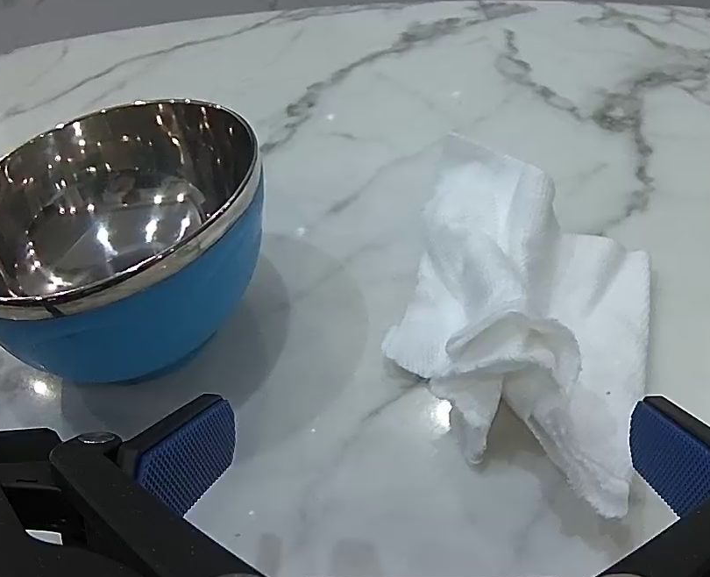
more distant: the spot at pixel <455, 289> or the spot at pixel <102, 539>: The spot at pixel <455, 289>
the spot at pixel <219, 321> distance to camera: 22.1 cm
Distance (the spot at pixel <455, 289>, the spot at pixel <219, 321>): 9.0 cm
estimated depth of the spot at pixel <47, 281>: 24.1 cm
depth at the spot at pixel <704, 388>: 20.9 cm
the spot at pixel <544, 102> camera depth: 37.8 cm
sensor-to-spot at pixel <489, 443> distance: 20.6 cm
